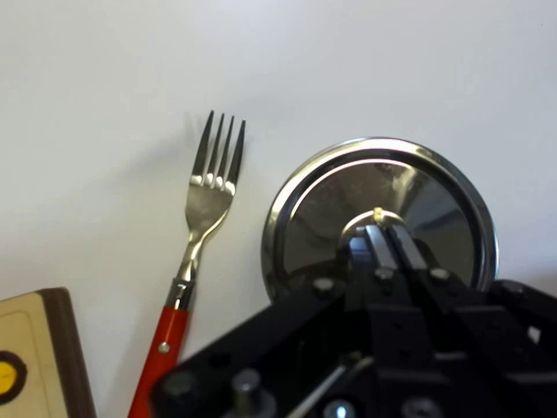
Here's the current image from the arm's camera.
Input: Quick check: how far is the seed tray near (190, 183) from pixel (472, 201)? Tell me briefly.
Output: I can't see the seed tray here.
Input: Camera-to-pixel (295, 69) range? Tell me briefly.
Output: I'd say 27 cm.
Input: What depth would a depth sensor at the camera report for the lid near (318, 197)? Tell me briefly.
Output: 19 cm, roughly.
